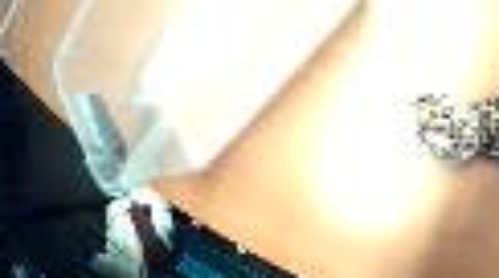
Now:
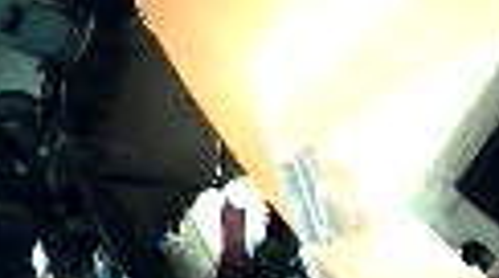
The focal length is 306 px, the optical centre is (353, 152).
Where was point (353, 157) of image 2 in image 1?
[152, 97]
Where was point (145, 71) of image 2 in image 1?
[41, 125]
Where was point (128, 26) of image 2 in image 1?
[16, 90]
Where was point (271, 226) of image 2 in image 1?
[175, 211]
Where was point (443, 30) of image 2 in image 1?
out of view
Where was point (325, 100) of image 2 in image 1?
[108, 58]
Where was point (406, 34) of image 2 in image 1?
out of view
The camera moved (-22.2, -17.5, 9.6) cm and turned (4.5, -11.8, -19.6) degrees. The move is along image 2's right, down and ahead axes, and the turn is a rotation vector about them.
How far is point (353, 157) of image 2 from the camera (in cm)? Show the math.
Match in image 1: (152, 97)
Lens distortion: too large to triangulate
Depth by eye ≈ 49.9 cm
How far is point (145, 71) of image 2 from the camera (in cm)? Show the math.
Match in image 1: (41, 125)
Lens distortion: too large to triangulate
Depth by eye ≈ 236.9 cm
